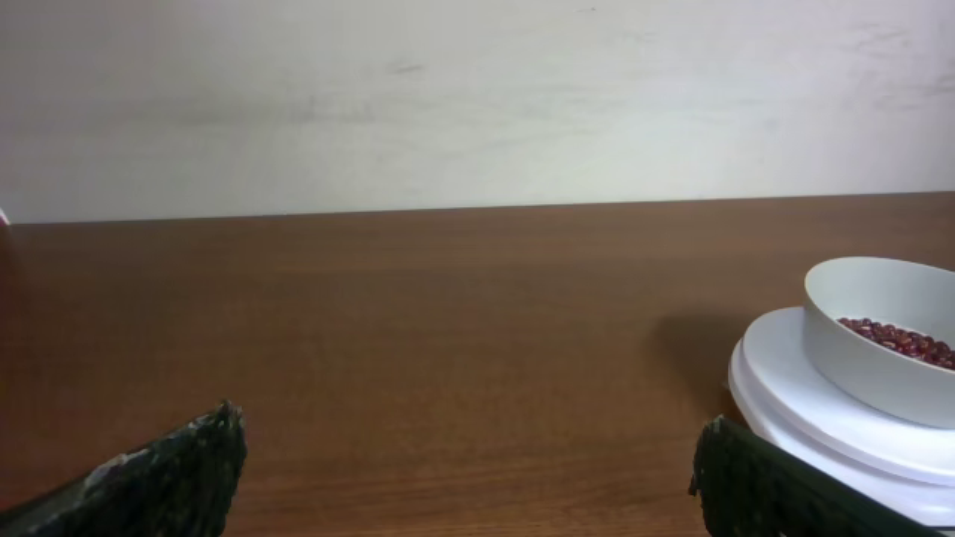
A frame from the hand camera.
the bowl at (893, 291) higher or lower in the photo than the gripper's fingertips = higher
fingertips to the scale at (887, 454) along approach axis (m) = 0.111
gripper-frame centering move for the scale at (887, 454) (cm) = 21.2 to the right, then 12.3 down
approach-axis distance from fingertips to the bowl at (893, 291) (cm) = 21.1
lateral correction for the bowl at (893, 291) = right
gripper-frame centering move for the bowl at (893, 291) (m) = 0.278 to the right, then 0.082 down
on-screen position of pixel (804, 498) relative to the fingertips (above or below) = below
